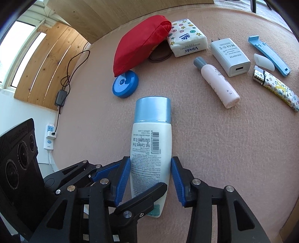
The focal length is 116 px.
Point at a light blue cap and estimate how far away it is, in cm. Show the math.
Position in the image: (153, 109)
Endpoints: (135, 109), (171, 110)
Span in the image = sqrt((171 - 135)^2 + (110 - 109)^2) = 36 px
True span: about 4.0 cm
Depth = focal length * true span / span in the image = 116 * 4.0 / 36 = 12.9 cm
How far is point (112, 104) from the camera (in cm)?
19.7
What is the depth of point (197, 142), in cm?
11.7
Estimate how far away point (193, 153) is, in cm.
11.7
